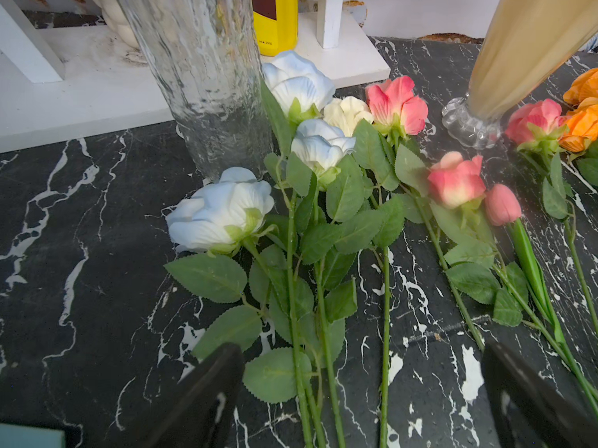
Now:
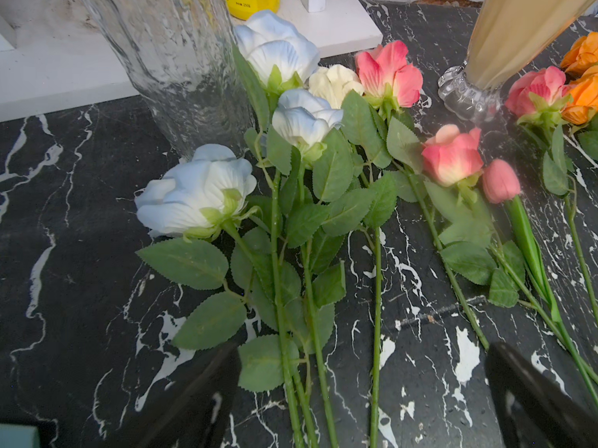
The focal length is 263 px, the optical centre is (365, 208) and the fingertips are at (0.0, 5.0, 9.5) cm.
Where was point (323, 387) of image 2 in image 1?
[334, 401]
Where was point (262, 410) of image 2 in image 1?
[275, 422]
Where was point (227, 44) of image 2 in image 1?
[257, 81]
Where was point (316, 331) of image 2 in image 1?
[327, 346]
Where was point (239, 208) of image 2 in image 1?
[258, 226]
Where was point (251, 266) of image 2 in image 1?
[268, 281]
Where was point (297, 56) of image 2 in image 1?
[315, 90]
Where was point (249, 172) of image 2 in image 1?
[268, 193]
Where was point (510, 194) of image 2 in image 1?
[512, 217]
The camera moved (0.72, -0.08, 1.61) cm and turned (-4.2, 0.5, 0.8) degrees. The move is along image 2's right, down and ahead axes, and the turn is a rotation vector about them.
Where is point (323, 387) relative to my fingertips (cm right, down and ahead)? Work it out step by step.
Match in image 1: (334, 401)
Lens distortion: small
Corrected for the turn = (334, 401) rotated by (4.2, -0.5, -0.8) degrees = (336, 373)
Parallax in y = 373 - 387 = -14 px
Pixels from centre = 373 - 208 = 165 px
Depth = (focal length * move down - pixels from centre * move ahead) / parallax = (263 * (-0.08) - 165 * 1.61) / (-14) = (-21.04 - 265.65) / (-14) = -286.69 / (-14) = 20.5 cm
Right of the camera: about -3.2 cm
Down from the camera: about 13.1 cm
Offset = (right, down, depth) - fingertips = (-3.2, 13.1, 20.5) - (0.0, 5.0, 9.5) = (-3.2, 8.1, 11.0) cm
Between the fingers? no
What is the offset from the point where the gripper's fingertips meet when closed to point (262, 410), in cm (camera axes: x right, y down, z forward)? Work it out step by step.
Match in image 1: (275, 422)
Lens distortion: small
Corrected for the turn = (275, 422) rotated by (4.2, -0.5, -0.8) degrees = (280, 393)
Parallax in x = 280 - 262 = 18 px
Pixels from centre = 280 - 365 = -85 px
Depth = (focal length * move right - pixels from centre * move ahead) / parallax = (263 * 0.72 - (-85) * 1.61) / 18 = (189.36 - (-136.85)) / 18 = 326.21 / 18 = 18.1 cm
Right of the camera: about -7.0 cm
Down from the camera: about 13.1 cm
Offset = (right, down, depth) - fingertips = (-7.0, 13.1, 18.1) - (0.0, 5.0, 9.5) = (-7.0, 8.1, 8.6) cm
Between the fingers? no
